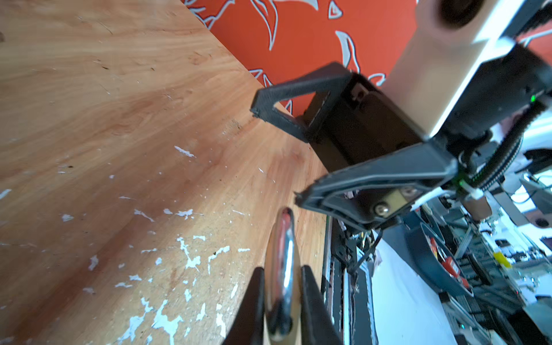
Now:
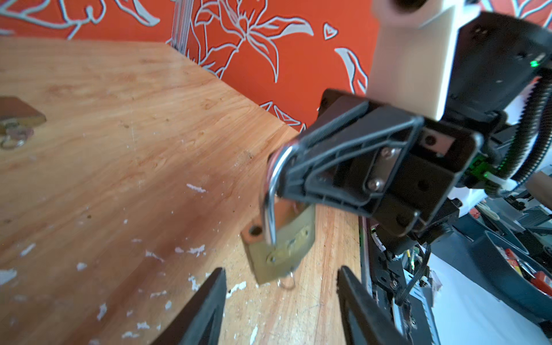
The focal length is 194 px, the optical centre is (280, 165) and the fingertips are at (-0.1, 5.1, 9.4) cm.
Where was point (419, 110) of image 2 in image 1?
[420, 121]
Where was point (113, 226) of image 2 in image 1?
[99, 180]
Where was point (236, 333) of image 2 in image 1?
[220, 288]
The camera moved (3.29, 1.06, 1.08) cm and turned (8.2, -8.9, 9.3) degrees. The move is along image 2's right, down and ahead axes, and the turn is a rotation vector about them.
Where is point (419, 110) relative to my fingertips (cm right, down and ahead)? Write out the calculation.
Same point in image 1: (420, 121)
Lens distortion: small
Without the rotation = (420, 121) rotated by (-8.2, 8.9, -9.3) degrees = (458, 119)
Disparity in x = 458 − 419 = 39 px
Pixels from centre = 458 − 280 = 178 px
Depth = (focal length × move right − pixels from centre × move ahead) ÷ disparity = (194 × 3.29 − 178 × 1.08) ÷ 39 = (638.26 − 192.24) ÷ 39 = 446.02 ÷ 39 = 11.4 cm
Right of the camera = (x − centre x) × depth ÷ focal length = (419 − 280) × 11.4 ÷ 194 = 8.2 cm
Down from the camera = (y − centre y) × depth ÷ focal length = (110 − 165) × 11.4 ÷ 194 = -3.2 cm
Offset = (right, down, depth) − fingertips = (8.2, -3.2, 11.4) − (-0.1, 5.1, 9.4) = (8.3, -8.3, 2.0) cm
Would the fingertips close on that exact spot? no
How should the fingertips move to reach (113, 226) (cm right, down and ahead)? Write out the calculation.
Same point in image 1: (99, 180)
Lens distortion: small
Without the rotation = (99, 180) rotated by (-8.2, 8.9, -9.3) degrees = (151, 229)
Disparity in x = 151 − 113 = 38 px
Pixels from centre = 151 − 280 = -129 px
Depth = (focal length × move right − pixels from centre × move ahead) ÷ disparity = (194 × 3.29 − (-129) × 1.08) ÷ 38 = (638.26 − (-139.32)) ÷ 38 = 777.58 ÷ 38 = 20.5 cm
Right of the camera ≈ -17.7 cm
Down from the camera ≈ 6.0 cm
Offset = (right, down, depth) − fingertips = (-17.7, 6.0, 20.5) − (-0.1, 5.1, 9.4) = (-17.6, 0.9, 11.1) cm
Would the fingertips close on that exact spot? no
